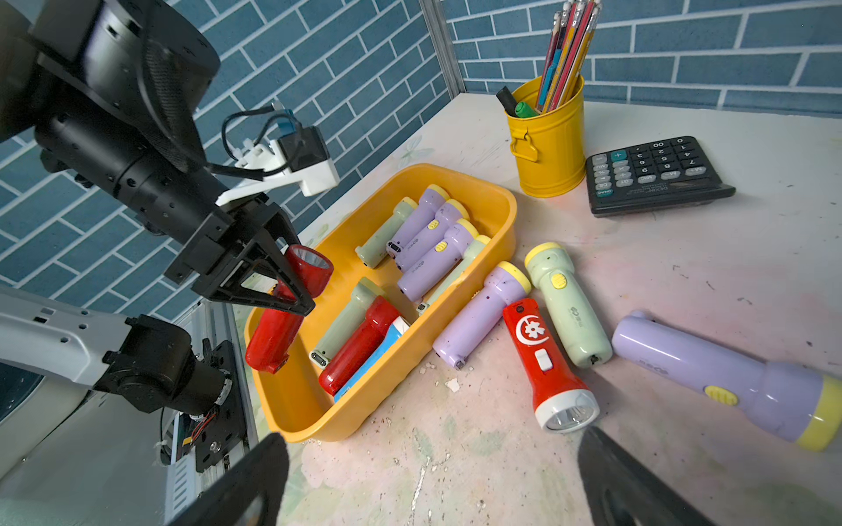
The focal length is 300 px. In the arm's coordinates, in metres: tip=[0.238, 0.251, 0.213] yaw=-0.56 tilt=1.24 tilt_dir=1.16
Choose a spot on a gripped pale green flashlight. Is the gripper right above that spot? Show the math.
Gripped pale green flashlight: at (583, 336)
Spot straight below the gripper: (525, 517)
Gap right in the picture ≈ 0.080 m
Gap up in the picture ≈ 0.113 m
Picture right, in the arm's axes = (cos(yaw), sin(yaw)) = (cos(-0.56), sin(-0.56)) = (0.847, -0.531)
Picture up, in the arm's axes = (-sin(yaw), cos(yaw)) = (0.531, 0.847)
Move = gap right * picture right + gap up * picture up = 0.080 * (0.847, -0.531) + 0.113 * (0.531, 0.847) = (0.128, 0.053) m
Target = tip + move = (0.238, 0.251) + (0.128, 0.053) = (0.366, 0.304) m
Length of the move = sqrt(0.128^2 + 0.053^2) = 0.139 m
Lined up (within 0.02 m)? 0.139 >= 0.02, so no
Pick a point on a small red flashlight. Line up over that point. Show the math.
Small red flashlight: at (565, 406)
Spot straight below the gripper: (525, 517)
Gap right in the picture ≈ 0.050 m
Gap up in the picture ≈ 0.057 m
Picture right, in the arm's axes = (cos(yaw), sin(yaw)) = (cos(-0.56), sin(-0.56)) = (0.847, -0.531)
Picture up, in the arm's axes = (-sin(yaw), cos(yaw)) = (0.531, 0.847)
Move = gap right * picture right + gap up * picture up = 0.050 * (0.847, -0.531) + 0.057 * (0.531, 0.847) = (0.073, 0.022) m
Target = tip + move = (0.238, 0.251) + (0.073, 0.022) = (0.311, 0.273) m
Length of the move = sqrt(0.073^2 + 0.022^2) = 0.076 m
Lined up before moving (within 0.02 m)? 0.076 >= 0.02, so no
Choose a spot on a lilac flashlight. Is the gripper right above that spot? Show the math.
Lilac flashlight: at (507, 287)
Spot straight below the gripper: (525, 517)
Gap right in the picture ≈ 0.026 m (measured in the arm's xy plane; from this camera angle, the point appears left of the landing spot)
Gap up in the picture ≈ 0.178 m
Picture right, in the arm's axes = (cos(yaw), sin(yaw)) = (cos(-0.56), sin(-0.56)) = (0.847, -0.531)
Picture up, in the arm's axes = (-sin(yaw), cos(yaw)) = (0.531, 0.847)
Move = gap right * picture right + gap up * picture up = 0.026 * (0.847, -0.531) + 0.178 * (0.531, 0.847) = (0.117, 0.137) m
Target = tip + move = (0.238, 0.251) + (0.117, 0.137) = (0.355, 0.388) m
Length of the move = sqrt(0.117^2 + 0.137^2) = 0.180 m
Lined up (within 0.02 m)? 0.180 >= 0.02, so no
